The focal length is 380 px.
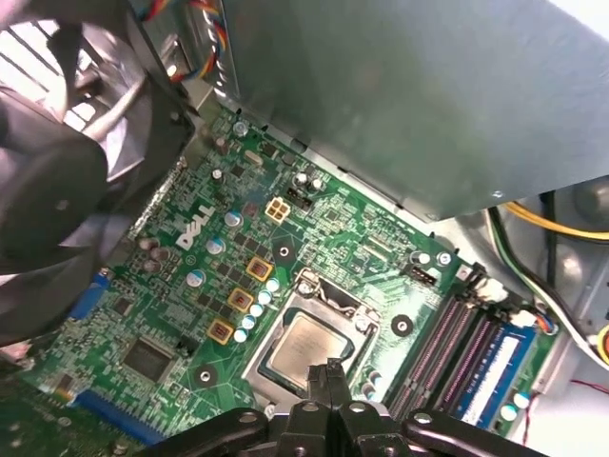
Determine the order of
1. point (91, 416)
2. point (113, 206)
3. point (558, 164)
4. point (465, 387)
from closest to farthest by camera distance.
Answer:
point (558, 164) < point (113, 206) < point (91, 416) < point (465, 387)

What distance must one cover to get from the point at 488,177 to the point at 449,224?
86mm

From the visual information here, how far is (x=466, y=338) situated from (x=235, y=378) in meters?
0.12

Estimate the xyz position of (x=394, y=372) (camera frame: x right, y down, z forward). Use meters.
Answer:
(0.048, 0.075, 0.201)

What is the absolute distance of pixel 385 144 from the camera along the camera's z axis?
16.1cm

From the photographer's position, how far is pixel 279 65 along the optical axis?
0.15 metres

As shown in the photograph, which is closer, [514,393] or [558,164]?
[558,164]

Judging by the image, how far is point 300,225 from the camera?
8.04 inches

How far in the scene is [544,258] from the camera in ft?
0.74

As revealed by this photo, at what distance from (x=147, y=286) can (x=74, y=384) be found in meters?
0.06

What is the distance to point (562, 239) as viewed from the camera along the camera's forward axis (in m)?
0.23

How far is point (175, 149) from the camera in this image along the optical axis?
0.14 metres

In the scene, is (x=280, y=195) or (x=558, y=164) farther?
(x=280, y=195)

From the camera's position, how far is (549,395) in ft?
0.70

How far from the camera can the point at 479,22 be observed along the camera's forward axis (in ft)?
0.27

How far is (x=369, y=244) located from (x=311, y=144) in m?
0.06

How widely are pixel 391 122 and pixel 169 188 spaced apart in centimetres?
12.1

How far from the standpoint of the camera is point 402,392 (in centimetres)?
19.5

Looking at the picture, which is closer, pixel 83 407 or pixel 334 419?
pixel 334 419

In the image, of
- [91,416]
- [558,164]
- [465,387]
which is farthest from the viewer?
[465,387]

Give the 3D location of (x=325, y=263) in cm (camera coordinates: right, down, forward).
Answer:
(1.1, 1.6, 20.3)

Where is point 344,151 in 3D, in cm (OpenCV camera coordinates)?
(2.1, -4.2, 19.3)

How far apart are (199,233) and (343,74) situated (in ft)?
0.37
